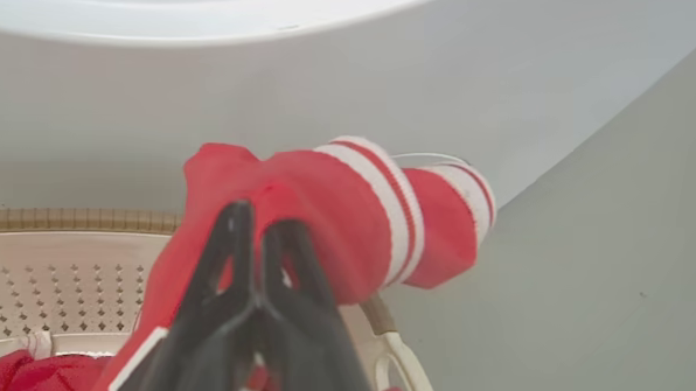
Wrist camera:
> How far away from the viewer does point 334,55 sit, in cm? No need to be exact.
About 29 cm from the camera.
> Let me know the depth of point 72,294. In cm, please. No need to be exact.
Roughly 35 cm.
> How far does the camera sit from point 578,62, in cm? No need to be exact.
33 cm from the camera.
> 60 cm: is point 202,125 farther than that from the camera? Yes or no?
no
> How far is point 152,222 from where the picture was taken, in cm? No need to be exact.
Somewhere near 30 cm.
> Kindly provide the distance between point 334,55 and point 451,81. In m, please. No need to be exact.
The distance is about 0.07 m.
